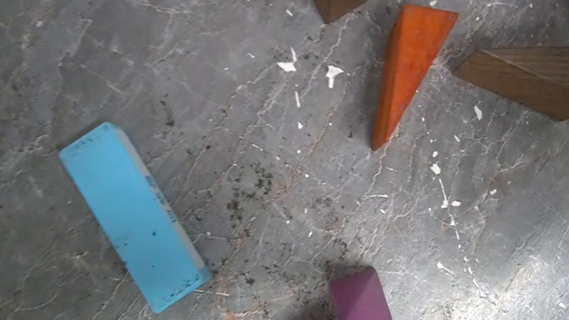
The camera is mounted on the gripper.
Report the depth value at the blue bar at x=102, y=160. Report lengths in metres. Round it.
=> Approx. 0.16 m.
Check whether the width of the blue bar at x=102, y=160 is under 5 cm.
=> Yep.
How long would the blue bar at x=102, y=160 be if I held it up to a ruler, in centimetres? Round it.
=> Approx. 9 cm.
